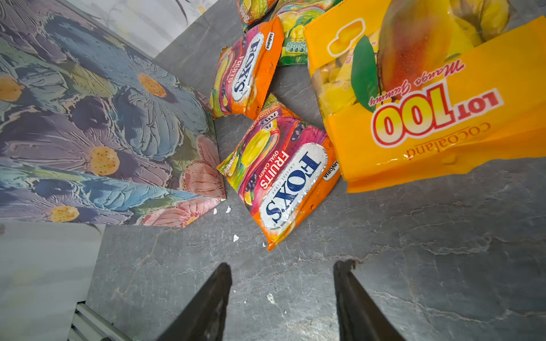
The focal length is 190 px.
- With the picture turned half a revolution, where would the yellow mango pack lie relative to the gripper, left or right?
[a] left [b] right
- [a]
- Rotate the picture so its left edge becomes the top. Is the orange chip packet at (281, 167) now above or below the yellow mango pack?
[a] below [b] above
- [b]
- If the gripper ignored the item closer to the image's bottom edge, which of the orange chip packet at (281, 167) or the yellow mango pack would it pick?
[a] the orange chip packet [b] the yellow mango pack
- [b]
